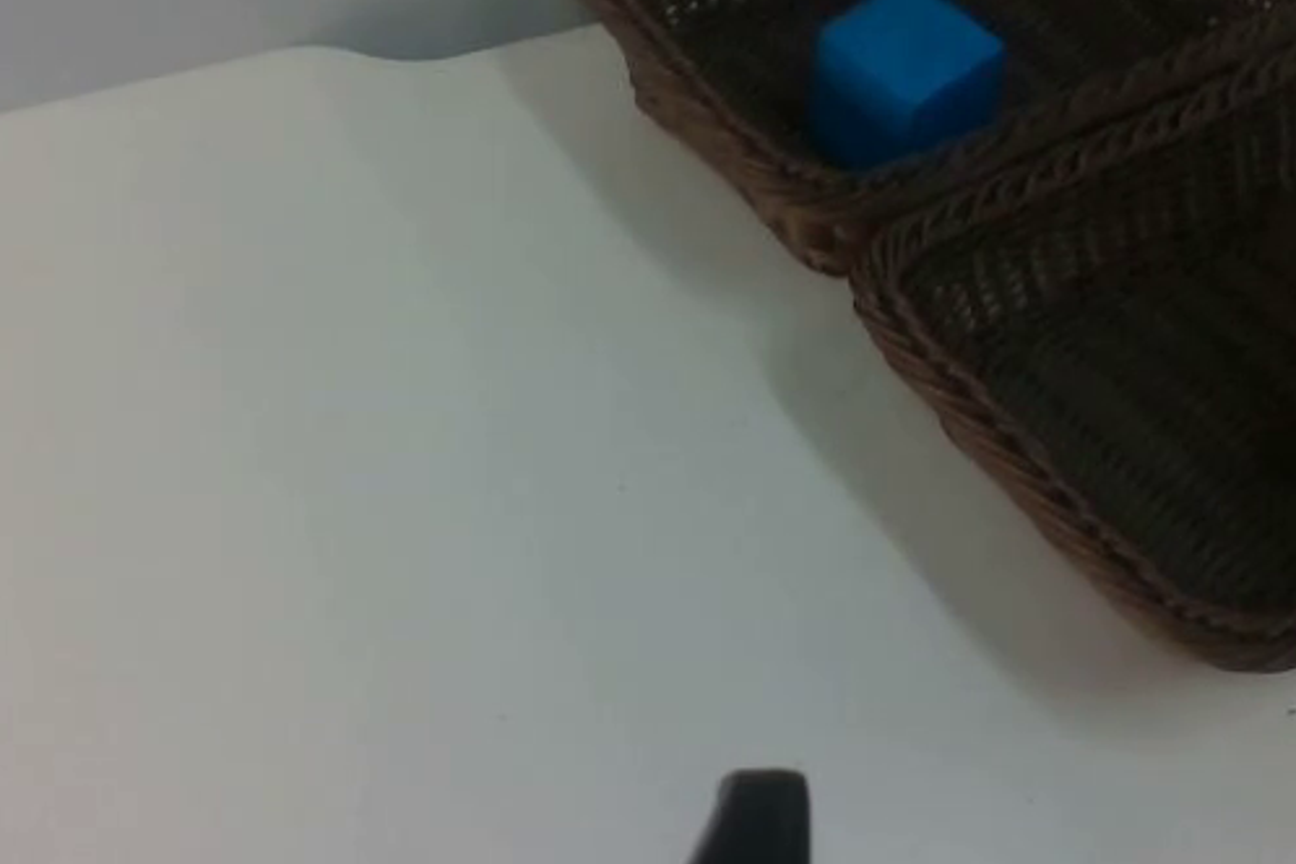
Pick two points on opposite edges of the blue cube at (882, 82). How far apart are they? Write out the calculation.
Actual span ≈ 7.2 cm
Edges: (811, 118), (985, 31)
Span in pixels = √((985 − 811)² + (118 − 31)²) = 195 px
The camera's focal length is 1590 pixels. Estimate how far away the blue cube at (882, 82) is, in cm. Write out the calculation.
Depth = focal length × actual span / span in pixels = 1590 × 7.2 / 195 = 58.7 cm
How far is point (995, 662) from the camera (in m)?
0.50
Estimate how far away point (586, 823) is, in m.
0.46
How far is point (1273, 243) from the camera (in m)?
0.60
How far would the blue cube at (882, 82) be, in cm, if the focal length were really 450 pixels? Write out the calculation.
Depth = focal length × actual span / span in pixels = 450 × 7.2 / 195 = 16.6 cm
